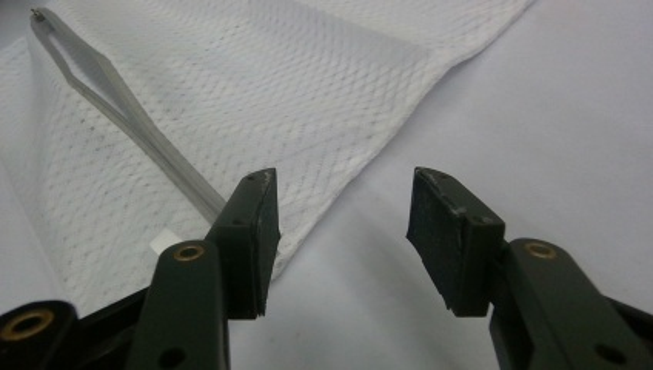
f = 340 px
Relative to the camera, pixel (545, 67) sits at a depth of 16.8 cm.
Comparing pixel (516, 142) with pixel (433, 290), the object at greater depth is pixel (516, 142).
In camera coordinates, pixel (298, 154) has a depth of 16.8 cm.
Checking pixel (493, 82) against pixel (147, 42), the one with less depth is pixel (493, 82).
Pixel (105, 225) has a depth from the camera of 16.6 cm.
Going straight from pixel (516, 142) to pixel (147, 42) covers 24.2 cm.
